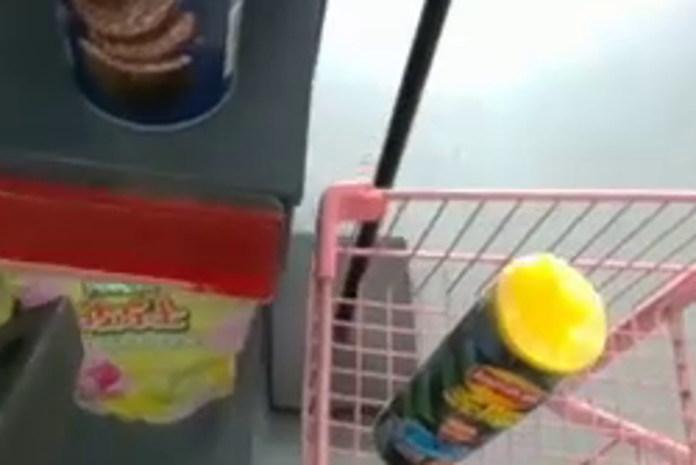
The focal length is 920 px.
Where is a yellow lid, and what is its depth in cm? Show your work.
Position in the image: (547, 302)
Endpoints: (551, 254), (551, 371)
Span in the image = 371 − 254 = 117 px
Real span ≈ 6.5 cm
Distance from the camera = focal length × real span / span in the image = 920 × 6.5 / 117 = 51.1 cm
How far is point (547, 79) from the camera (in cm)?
179.4
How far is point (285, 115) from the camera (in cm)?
36.2
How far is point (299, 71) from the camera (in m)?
0.37
